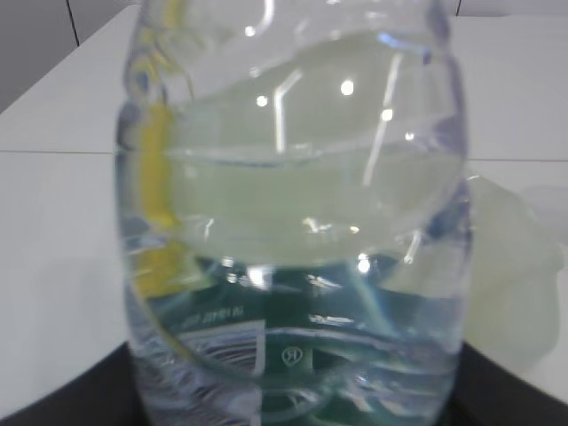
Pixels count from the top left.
Operator: Depth estimate for pixel (106,43), please. Use centimetres. Number only.
Robot: 70.3
Operator: Give the depth of pixel (114,406) relative to the camera. Use centimetres. Number only.
Robot: 6.6
Operator: Is it the case that pixel (537,191) lies farther from the camera than pixel (4,383)?
Robot: yes
Operator: So how far away from us is pixel (63,395) in this picture in centimetres? Number only.
Robot: 7.0
Operator: How distant is pixel (4,383) from pixel (63,395) in centimetres? Number only.
Robot: 21.0
Operator: If I'm looking through this camera, how far away is pixel (514,71) in centimetres? Number only.
Robot: 63.4
